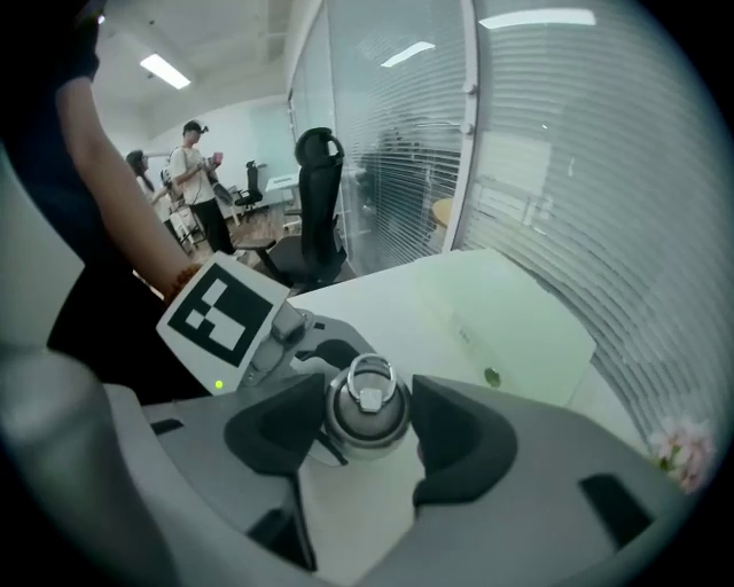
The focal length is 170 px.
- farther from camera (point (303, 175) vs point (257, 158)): point (257, 158)
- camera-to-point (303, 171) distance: 590 mm
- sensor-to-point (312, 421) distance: 77 mm
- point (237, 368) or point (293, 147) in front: point (237, 368)
